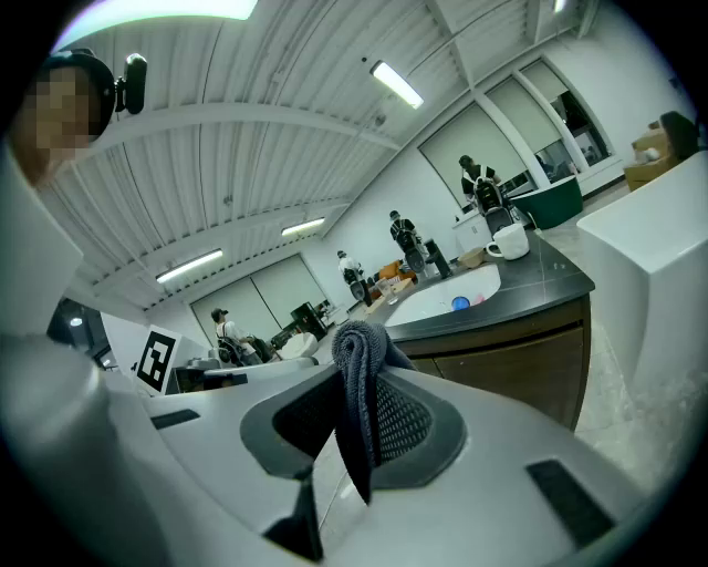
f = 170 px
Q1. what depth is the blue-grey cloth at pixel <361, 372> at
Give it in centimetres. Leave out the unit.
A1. 8.5

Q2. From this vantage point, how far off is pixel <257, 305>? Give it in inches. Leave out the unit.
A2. 167.0

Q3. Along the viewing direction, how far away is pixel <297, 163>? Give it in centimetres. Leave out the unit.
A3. 220.2

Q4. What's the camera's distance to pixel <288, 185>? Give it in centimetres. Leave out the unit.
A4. 258.0

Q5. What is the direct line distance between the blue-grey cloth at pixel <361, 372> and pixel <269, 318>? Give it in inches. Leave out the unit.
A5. 196.1

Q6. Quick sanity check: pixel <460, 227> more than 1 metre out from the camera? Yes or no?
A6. Yes.

